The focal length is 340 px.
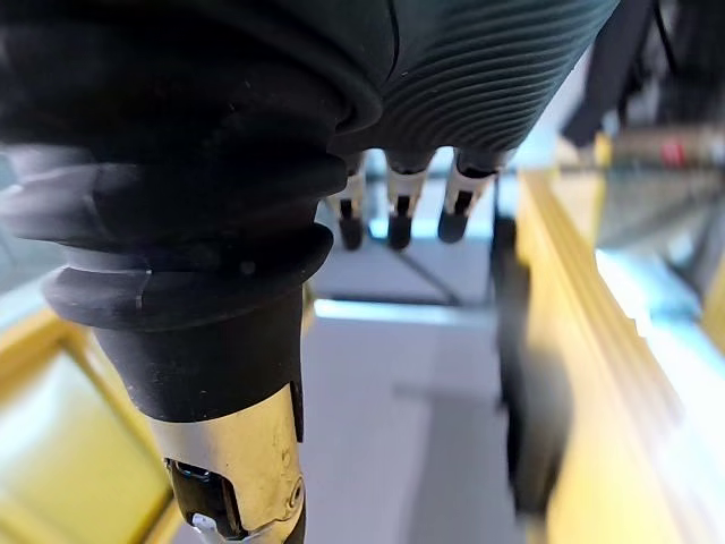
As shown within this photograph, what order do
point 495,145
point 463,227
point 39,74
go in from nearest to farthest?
point 39,74 < point 495,145 < point 463,227

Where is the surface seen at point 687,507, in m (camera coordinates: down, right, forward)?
(0.147, 0.221, 0.219)

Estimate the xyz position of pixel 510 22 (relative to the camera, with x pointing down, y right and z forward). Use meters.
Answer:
(-0.050, 0.029, 0.064)

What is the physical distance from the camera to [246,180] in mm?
52

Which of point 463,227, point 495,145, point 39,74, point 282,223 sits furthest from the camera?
point 463,227

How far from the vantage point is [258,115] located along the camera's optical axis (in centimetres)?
5.1

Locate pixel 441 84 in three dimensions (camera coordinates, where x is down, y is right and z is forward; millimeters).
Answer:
(-44, 19, 74)

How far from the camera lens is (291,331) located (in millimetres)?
74

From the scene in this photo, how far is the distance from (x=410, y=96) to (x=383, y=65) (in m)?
0.018

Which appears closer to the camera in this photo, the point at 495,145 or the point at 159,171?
the point at 159,171

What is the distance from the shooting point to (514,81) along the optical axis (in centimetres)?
7.6

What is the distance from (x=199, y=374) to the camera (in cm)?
6.3

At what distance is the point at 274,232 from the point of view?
6.0 centimetres

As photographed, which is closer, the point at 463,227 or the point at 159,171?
the point at 159,171

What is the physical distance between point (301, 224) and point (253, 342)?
0.024 meters

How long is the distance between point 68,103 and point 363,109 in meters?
0.047

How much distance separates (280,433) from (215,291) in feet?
0.129

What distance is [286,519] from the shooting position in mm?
85

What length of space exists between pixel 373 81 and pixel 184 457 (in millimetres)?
82

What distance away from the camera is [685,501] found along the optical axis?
22.3 cm

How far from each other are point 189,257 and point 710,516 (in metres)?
0.331

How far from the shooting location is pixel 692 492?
22.4cm
